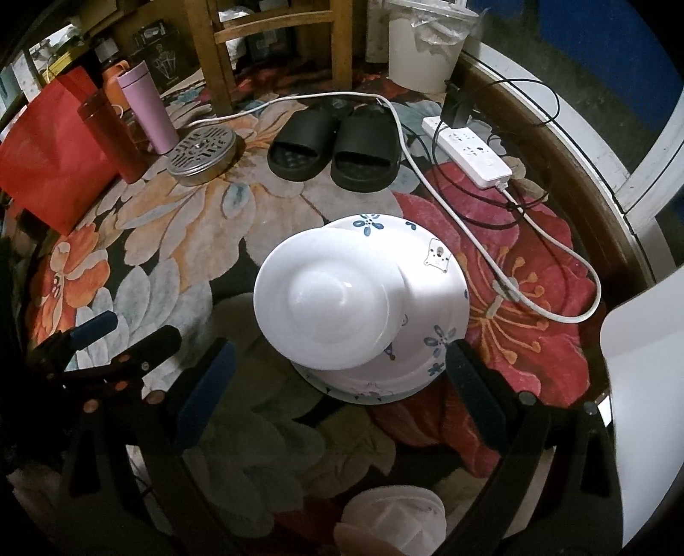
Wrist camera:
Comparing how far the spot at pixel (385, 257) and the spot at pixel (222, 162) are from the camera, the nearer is the spot at pixel (385, 257).
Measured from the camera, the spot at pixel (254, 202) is 0.368 m away.
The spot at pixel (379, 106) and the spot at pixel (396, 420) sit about 0.533 m from each other.
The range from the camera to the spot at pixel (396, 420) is 0.243 m.
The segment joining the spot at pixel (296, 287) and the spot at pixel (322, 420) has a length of 0.148 m.
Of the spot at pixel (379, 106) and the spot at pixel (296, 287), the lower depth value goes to the spot at pixel (296, 287).
